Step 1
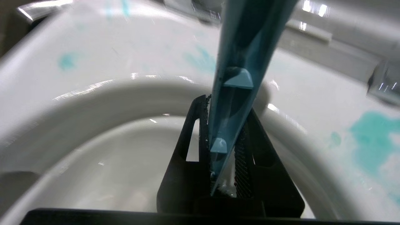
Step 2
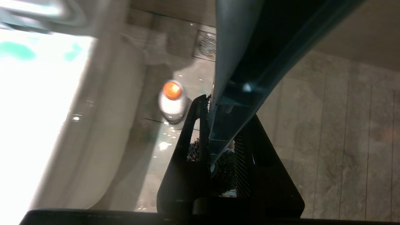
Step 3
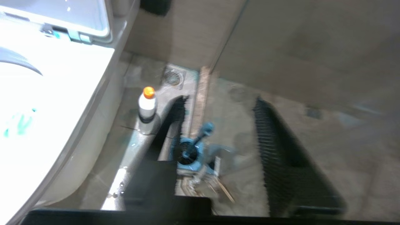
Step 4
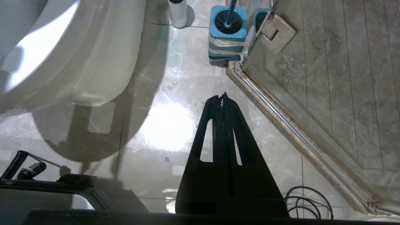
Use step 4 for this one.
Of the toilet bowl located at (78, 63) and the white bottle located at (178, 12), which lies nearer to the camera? the toilet bowl
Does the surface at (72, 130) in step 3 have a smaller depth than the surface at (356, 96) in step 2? yes
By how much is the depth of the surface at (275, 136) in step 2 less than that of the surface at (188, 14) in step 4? 0.10 m
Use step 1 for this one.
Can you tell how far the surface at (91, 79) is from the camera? approximately 0.17 m
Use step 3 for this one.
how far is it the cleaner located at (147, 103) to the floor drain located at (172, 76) approximately 0.36 m
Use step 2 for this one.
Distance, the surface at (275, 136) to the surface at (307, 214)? approximately 0.25 m
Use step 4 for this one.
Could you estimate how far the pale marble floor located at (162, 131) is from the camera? approximately 0.65 m
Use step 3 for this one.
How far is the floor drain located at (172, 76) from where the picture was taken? approximately 0.94 m
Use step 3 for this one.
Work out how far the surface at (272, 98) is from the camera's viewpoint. approximately 1.01 m
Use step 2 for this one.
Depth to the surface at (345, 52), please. approximately 0.70 m
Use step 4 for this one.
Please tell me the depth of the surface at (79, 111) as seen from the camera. approximately 0.66 m
